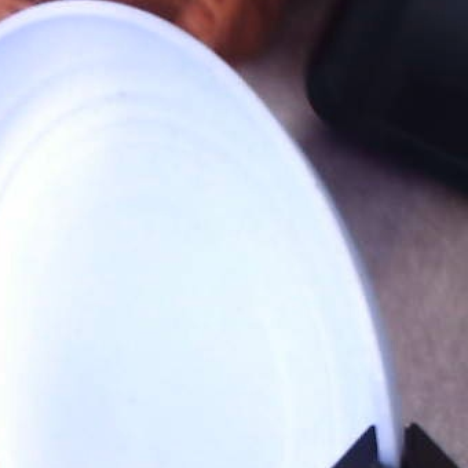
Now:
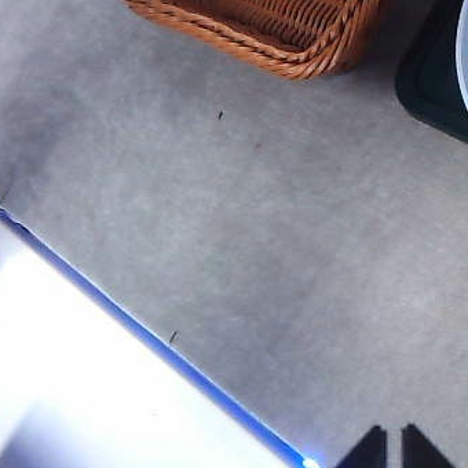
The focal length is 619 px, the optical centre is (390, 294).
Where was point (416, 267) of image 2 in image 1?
hidden
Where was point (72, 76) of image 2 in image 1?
out of view
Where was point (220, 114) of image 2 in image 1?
hidden
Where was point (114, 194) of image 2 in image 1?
out of view
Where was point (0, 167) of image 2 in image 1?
out of view
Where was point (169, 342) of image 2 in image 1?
hidden
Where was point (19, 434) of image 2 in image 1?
out of view
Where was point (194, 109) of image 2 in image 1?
hidden
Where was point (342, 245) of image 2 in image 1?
hidden
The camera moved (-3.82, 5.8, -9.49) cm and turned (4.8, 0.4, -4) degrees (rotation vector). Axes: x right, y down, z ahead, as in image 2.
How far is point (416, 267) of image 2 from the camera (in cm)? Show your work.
In image 1: hidden, so can't triangulate
Depth: about 36.0 cm
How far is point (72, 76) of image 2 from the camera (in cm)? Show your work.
In image 1: out of view, so can't triangulate
Depth: about 51.4 cm
